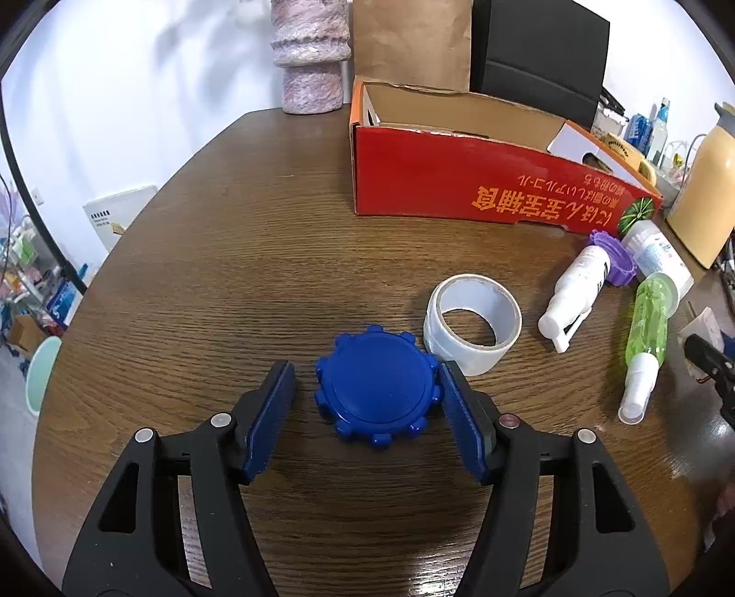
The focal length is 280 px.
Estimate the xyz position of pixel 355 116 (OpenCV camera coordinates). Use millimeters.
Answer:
(-7, -114, 160)

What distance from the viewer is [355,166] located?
0.17 m

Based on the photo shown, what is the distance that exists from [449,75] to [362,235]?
397 millimetres

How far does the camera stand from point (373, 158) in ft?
0.55

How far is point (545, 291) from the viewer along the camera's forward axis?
0.16 metres

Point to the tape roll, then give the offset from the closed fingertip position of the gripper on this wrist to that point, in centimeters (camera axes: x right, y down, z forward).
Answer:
[473,331], offset (5.8, -1.3, 1.2)

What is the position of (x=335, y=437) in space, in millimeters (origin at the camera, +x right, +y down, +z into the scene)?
(-13, 62, 108)

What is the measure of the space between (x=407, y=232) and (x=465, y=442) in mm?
151

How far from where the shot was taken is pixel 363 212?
203 mm

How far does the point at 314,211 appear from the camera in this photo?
0.688 feet

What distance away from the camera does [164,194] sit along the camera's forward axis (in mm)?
244

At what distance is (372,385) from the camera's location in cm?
10.4

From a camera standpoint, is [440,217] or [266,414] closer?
[266,414]

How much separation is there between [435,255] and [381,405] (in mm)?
112

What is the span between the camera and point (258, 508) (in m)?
0.09

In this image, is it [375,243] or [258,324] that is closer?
[258,324]

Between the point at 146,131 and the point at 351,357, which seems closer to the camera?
the point at 351,357

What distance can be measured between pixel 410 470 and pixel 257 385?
79 millimetres

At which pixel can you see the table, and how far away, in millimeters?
(206,275), 166 millimeters

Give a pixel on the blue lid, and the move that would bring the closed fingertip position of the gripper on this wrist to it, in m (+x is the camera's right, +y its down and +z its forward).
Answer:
(377, 388), offset (0.005, 0.002, -0.028)
